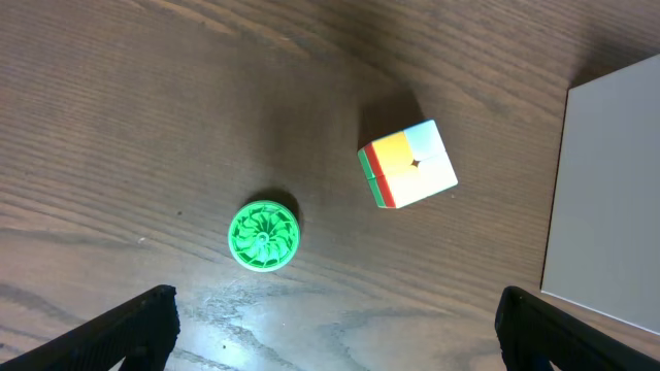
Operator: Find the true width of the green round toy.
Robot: approx. 0.051 m
